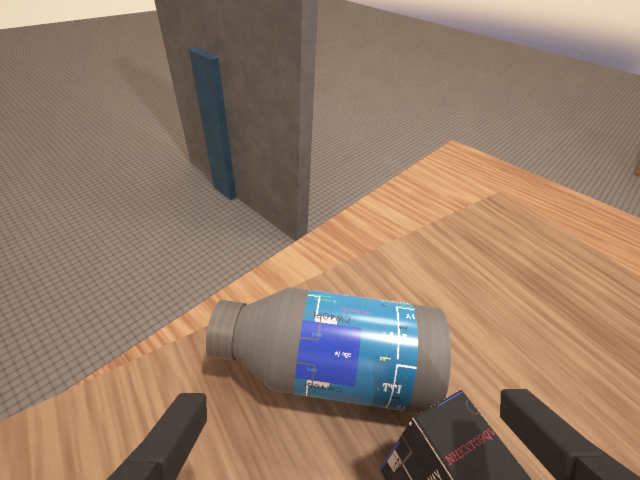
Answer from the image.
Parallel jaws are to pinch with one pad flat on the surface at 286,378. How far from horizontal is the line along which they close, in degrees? 16
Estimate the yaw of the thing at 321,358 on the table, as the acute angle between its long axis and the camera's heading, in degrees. 86
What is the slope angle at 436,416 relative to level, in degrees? 0
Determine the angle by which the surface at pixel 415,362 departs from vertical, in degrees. 54
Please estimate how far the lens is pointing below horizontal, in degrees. 44
